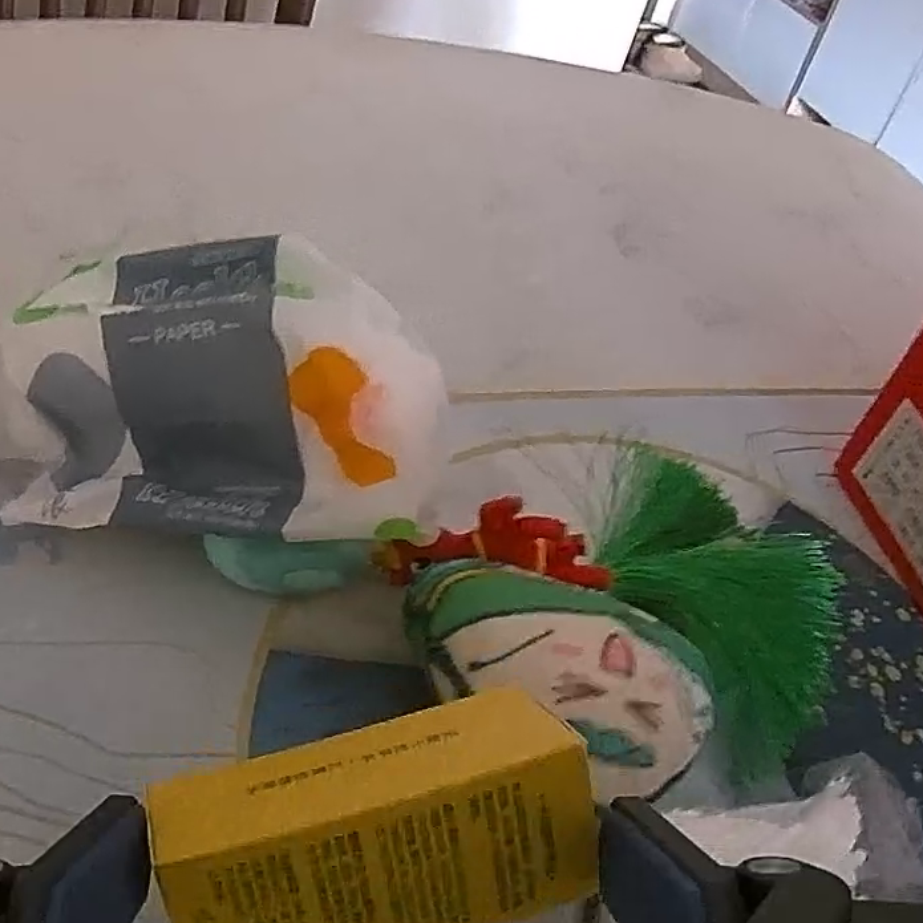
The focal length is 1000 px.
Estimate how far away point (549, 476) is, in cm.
30.4
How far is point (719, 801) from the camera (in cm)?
24.3
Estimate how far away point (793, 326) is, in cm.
40.2
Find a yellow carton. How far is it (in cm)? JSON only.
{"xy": [322, 863], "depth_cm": 13.7}
